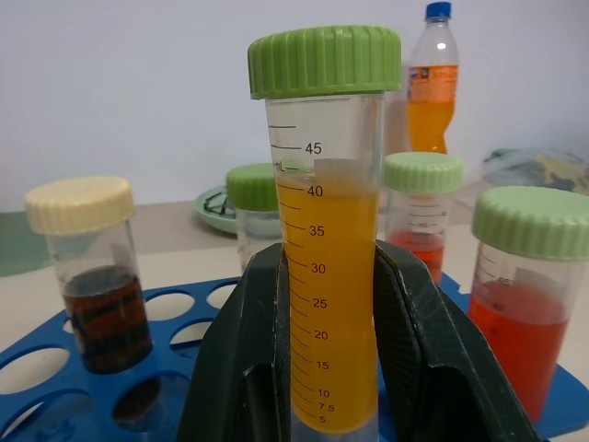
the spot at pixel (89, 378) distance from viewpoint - 0.15 meters.
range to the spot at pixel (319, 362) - 0.10 meters.
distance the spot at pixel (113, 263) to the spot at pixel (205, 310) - 0.06 meters.
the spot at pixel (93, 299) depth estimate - 0.14 meters.
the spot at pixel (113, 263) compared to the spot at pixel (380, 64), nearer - The spot at pixel (380, 64).
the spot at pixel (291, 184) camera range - 0.09 meters.
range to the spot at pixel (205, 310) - 0.19 meters.
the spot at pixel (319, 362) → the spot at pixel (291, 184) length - 0.05 meters.
